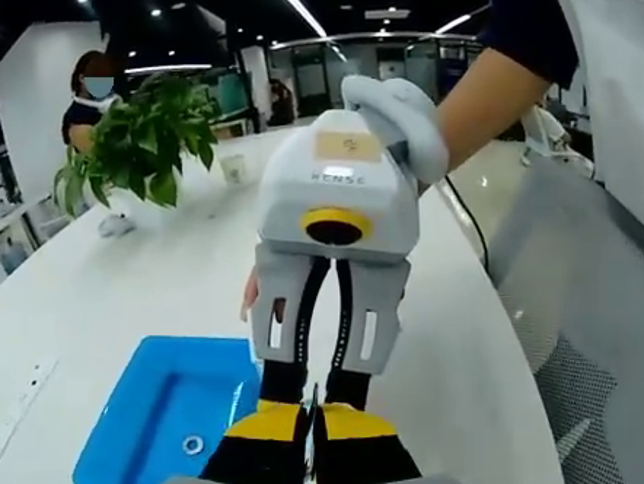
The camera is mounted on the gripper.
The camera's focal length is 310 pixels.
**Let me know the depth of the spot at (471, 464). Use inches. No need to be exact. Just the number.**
6

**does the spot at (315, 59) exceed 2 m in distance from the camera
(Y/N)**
Y

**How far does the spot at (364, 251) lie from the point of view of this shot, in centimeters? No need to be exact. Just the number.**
15

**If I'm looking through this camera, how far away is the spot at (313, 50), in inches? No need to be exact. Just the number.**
214

